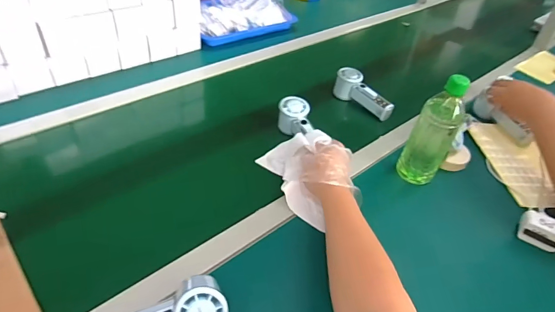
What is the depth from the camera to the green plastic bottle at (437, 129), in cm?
64.2
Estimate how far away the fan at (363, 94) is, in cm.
83.7
